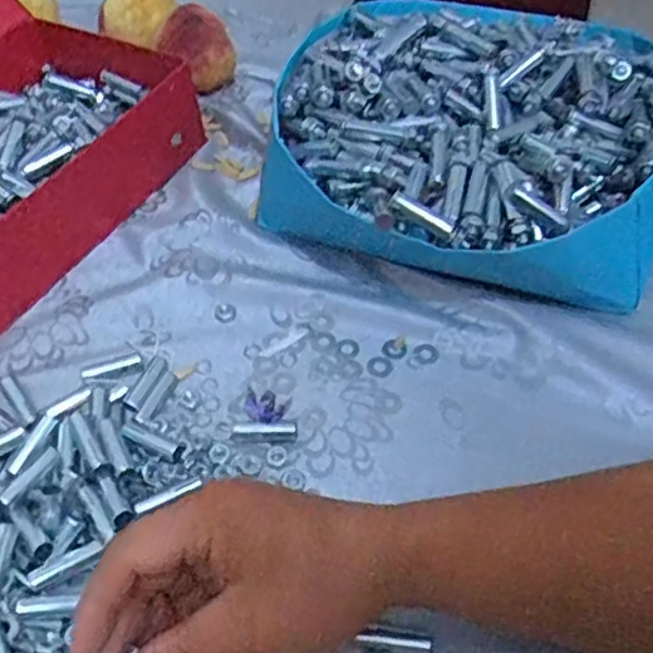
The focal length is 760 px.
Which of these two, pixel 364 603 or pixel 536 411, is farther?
pixel 536 411

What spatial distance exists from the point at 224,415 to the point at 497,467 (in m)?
0.17

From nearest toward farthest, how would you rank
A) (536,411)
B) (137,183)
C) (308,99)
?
1. (536,411)
2. (308,99)
3. (137,183)

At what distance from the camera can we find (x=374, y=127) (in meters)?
0.50

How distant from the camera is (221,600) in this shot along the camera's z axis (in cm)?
30.4

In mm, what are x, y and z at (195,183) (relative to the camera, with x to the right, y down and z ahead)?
(-107, -116, 616)

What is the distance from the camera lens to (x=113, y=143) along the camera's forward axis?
2.014 ft

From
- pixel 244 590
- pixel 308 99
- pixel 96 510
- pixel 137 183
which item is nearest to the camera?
pixel 244 590

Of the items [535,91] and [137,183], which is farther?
[137,183]

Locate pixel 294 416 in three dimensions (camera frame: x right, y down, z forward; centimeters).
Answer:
(-2.0, 5.5, 46.8)

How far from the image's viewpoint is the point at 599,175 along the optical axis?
0.49m

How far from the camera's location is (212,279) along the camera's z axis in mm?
546

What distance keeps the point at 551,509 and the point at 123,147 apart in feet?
1.47

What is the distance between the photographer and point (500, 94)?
538mm

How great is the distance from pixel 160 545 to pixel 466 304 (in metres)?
0.28

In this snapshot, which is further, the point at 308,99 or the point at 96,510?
the point at 308,99

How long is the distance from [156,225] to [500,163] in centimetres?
26.9

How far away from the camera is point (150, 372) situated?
49.3 centimetres

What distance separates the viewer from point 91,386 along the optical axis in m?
0.48

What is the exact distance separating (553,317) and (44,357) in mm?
342

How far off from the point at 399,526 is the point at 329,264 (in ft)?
0.89

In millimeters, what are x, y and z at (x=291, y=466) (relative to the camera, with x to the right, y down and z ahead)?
(-21, 83, 450)

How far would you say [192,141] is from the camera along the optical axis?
642 mm
